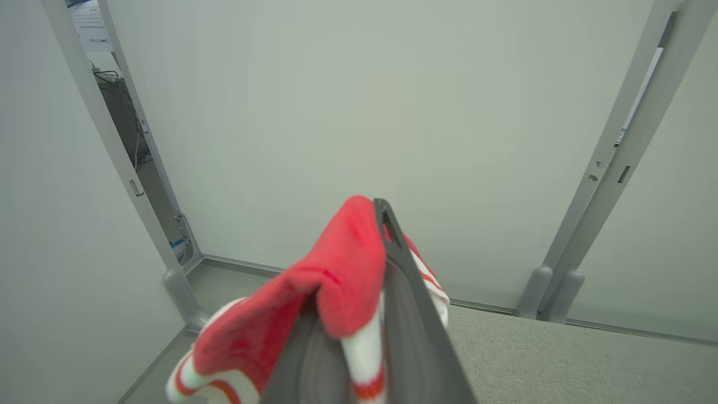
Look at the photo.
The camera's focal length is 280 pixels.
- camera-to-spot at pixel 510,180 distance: 53 centimetres
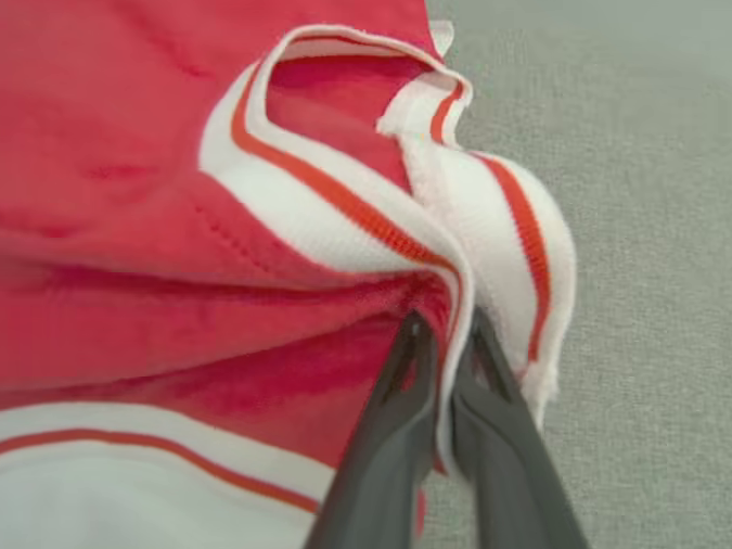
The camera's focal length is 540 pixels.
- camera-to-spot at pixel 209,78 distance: 16 centimetres
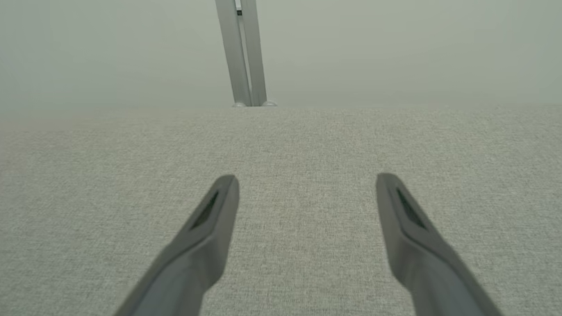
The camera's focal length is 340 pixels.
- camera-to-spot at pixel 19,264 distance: 26 centimetres
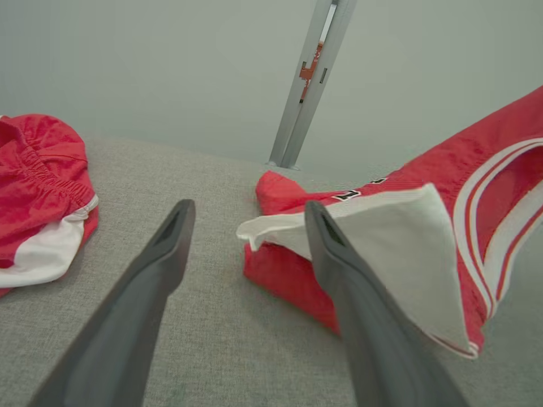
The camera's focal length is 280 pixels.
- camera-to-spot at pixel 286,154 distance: 77 centimetres
